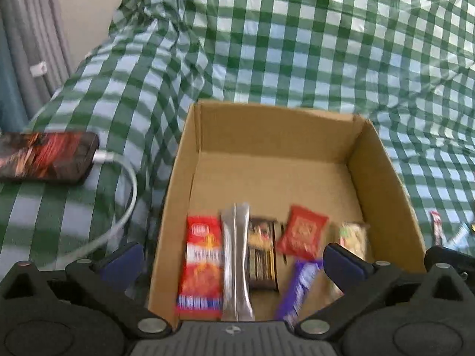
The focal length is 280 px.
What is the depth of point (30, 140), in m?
0.263
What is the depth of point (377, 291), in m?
0.073
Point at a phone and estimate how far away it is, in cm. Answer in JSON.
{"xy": [18, 156], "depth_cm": 24.5}
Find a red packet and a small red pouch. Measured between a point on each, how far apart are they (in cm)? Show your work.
Red packet: at (200, 286), depth ≈ 30.1 cm
Small red pouch: at (299, 240), depth ≈ 35.1 cm
Difference in the image plane ≈ 13.1 cm
Depth difference = 35.1 − 30.1 = 5.0 cm
Total distance = √(difference in the image plane² + depth difference²) = √(13.1² + 5.0²) = 14.0 cm
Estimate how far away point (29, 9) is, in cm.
50.8
